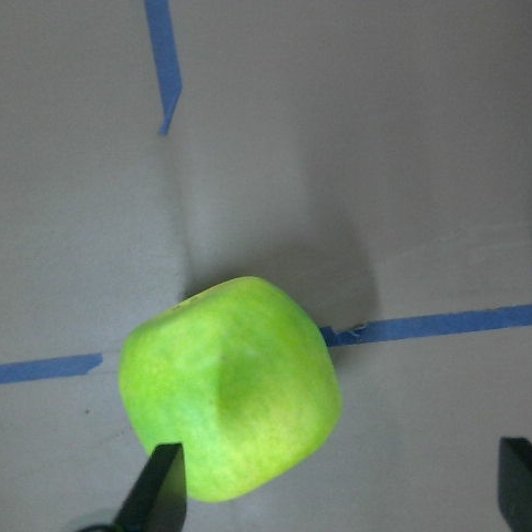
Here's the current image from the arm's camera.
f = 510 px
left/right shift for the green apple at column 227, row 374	3.6 cm to the left.
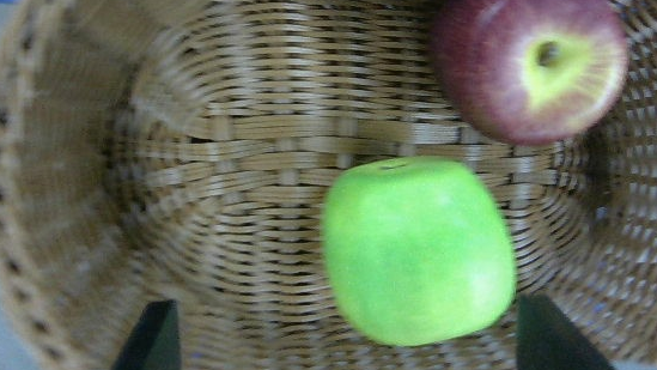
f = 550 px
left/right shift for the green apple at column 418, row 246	3.3 cm to the right.
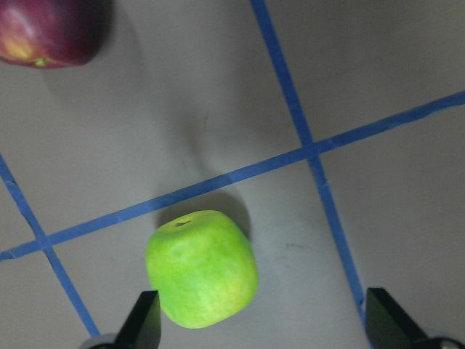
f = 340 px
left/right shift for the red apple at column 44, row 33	12.0 cm to the left.
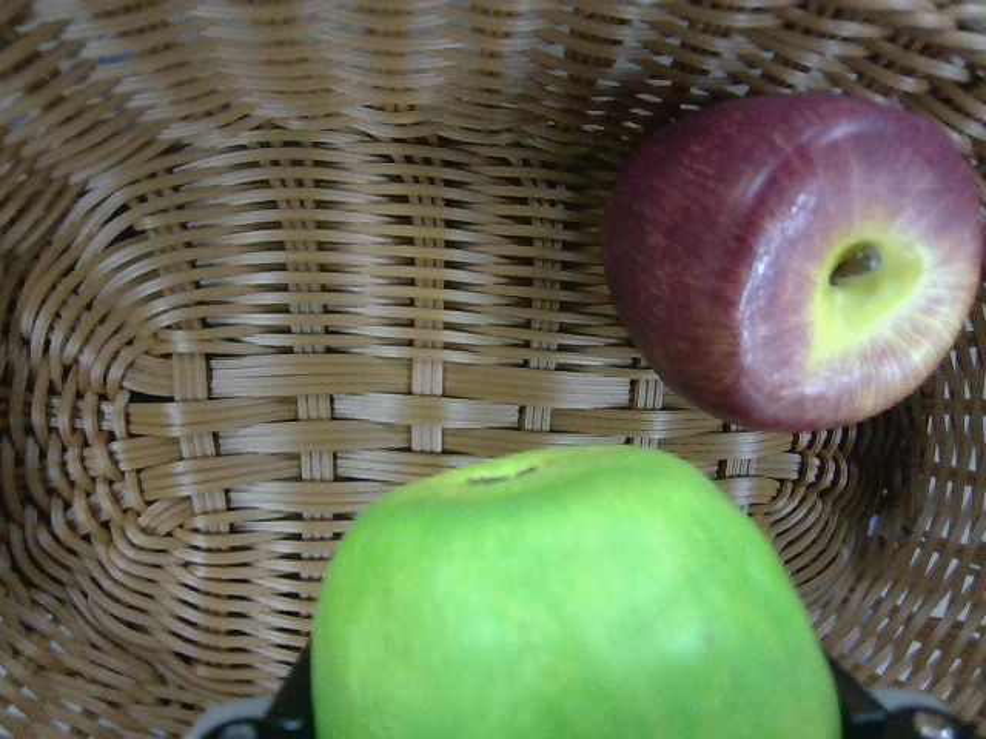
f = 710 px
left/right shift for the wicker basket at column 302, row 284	6.4 cm to the left.
